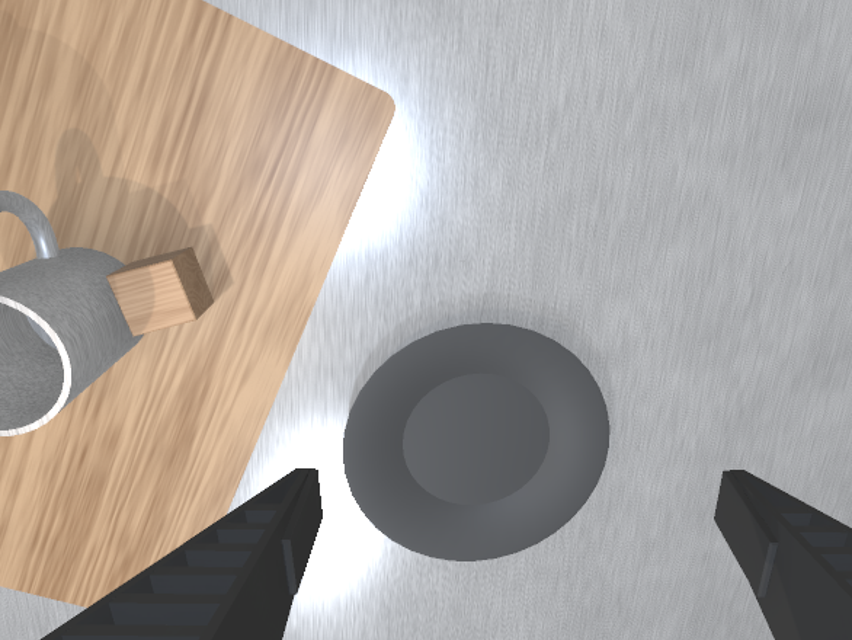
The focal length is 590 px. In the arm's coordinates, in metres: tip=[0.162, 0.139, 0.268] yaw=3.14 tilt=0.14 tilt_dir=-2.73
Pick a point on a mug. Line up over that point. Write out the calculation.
Mug: at (66, 313)
Going straight down, the gripper lands at: (433, 243)
Gap right in the picture ≈ -0.171 m
Gap up in the picture ≈ -0.013 m
Picture right, in the arm's axes = (cos(yaw), sin(yaw)) = (cos(3.14), sin(3.14)) = (-1.000, 0.002)
Picture up, in the arm's axes = (-sin(yaw), cos(yaw)) = (-0.002, -1.000)
Move = gap right * picture right + gap up * picture up = -0.171 * (-1.000, 0.002) + (-0.013) * (-0.002, -1.000) = (0.171, 0.013) m
Target = tip + move = (0.162, 0.139) + (0.171, 0.013) = (0.333, 0.152) m
Length of the move = sqrt(0.171^2 + 0.013^2) = 0.171 m
Lined up before the move (within 0.02 m)? 0.171 >= 0.02, so no
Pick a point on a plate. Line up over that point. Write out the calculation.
Plate: at (476, 442)
Going straight down, the gripper lands at: (433, 243)
Gap right in the picture ≈ 0.025 m
Gap up in the picture ≈ -0.135 m
Picture right, in the arm's axes = (cos(yaw), sin(yaw)) = (cos(3.14), sin(3.14)) = (-1.000, 0.002)
Picture up, in the arm's axes = (-sin(yaw), cos(yaw)) = (-0.002, -1.000)
Move = gap right * picture right + gap up * picture up = 0.025 * (-1.000, 0.002) + (-0.135) * (-0.002, -1.000) = (-0.025, 0.135) m
Target = tip + move = (0.162, 0.139) + (-0.025, 0.135) = (0.137, 0.274) m
Length of the move = sqrt((-0.025)^2 + 0.135^2) = 0.137 m
Lined up before the move (within 0.02 m)? 0.137 >= 0.02, so no
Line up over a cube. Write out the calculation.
Cube: at (162, 291)
Going straight down, the gripper lands at: (433, 243)
Gap right in the picture ≈ -0.144 m
Gap up in the picture ≈ -0.015 m
Picture right, in the arm's axes = (cos(yaw), sin(yaw)) = (cos(3.14), sin(3.14)) = (-1.000, 0.002)
Picture up, in the arm's axes = (-sin(yaw), cos(yaw)) = (-0.002, -1.000)
Move = gap right * picture right + gap up * picture up = -0.144 * (-1.000, 0.002) + (-0.015) * (-0.002, -1.000) = (0.144, 0.015) m
Target = tip + move = (0.162, 0.139) + (0.144, 0.015) = (0.306, 0.154) m
Length of the move = sqrt(0.144^2 + 0.015^2) = 0.145 m
Lined up before the move (within 0.02 m)? 0.145 >= 0.02, so no
